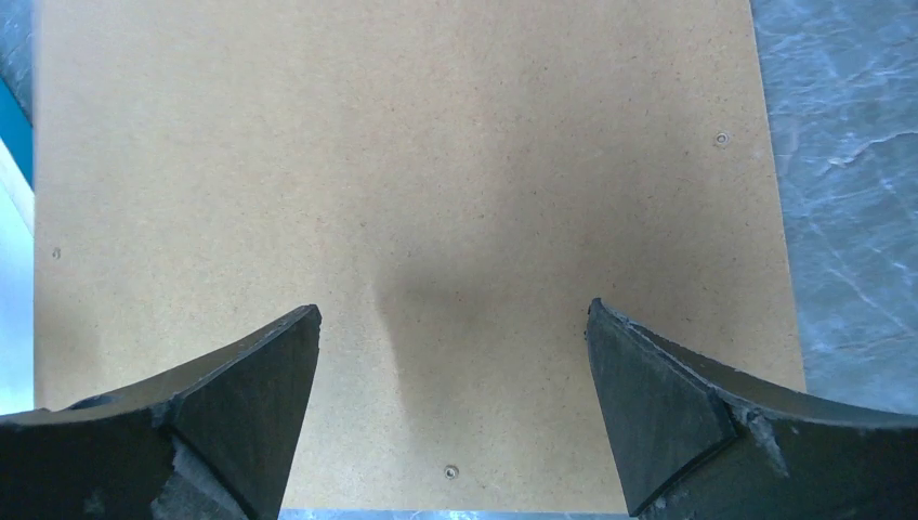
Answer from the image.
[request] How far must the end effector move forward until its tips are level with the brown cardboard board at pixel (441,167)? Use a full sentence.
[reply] Looking down the gripper's axis, the fingertips are behind the brown cardboard board at pixel (441,167) by 2 in.
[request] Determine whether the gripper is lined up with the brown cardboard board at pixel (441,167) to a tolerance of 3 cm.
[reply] yes
